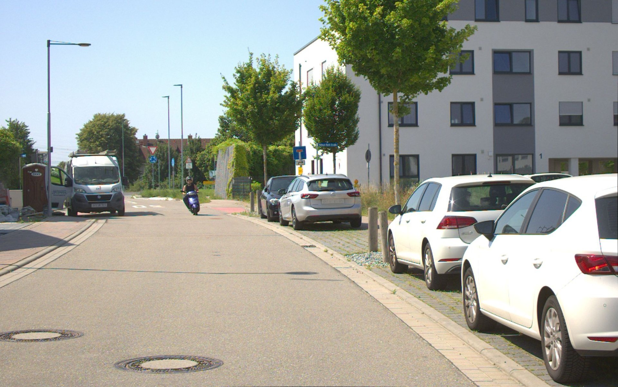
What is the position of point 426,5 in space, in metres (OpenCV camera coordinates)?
(2.00, -3.07, 18.54)

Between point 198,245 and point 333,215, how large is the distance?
19.5ft

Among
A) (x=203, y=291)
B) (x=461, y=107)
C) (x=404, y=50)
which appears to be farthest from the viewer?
(x=461, y=107)

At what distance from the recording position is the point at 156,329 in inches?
431

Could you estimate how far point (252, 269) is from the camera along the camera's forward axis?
58.9 feet

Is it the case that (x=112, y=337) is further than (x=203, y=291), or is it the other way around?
(x=203, y=291)

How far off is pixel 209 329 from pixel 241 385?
9.97 ft

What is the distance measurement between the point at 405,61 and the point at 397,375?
36.4 feet

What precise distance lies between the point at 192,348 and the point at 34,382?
73.5 inches

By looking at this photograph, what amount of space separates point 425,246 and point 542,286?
21.9 feet

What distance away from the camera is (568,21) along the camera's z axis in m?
61.6

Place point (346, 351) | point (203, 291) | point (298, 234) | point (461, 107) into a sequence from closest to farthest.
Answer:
point (346, 351)
point (203, 291)
point (298, 234)
point (461, 107)

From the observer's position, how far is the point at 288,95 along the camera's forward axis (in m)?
42.1

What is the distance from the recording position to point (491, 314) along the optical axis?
9.93 metres

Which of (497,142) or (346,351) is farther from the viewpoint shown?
(497,142)

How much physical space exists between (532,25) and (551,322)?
55.1 m

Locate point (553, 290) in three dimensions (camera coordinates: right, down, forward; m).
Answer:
(1.75, 0.71, 7.86)

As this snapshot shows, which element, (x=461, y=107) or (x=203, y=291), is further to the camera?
(x=461, y=107)

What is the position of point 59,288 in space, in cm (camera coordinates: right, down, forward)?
(-331, 131, 1471)

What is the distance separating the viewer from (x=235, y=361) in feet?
29.5

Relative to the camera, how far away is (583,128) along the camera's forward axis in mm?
61685

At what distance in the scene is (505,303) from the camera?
366 inches

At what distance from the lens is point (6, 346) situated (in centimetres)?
973
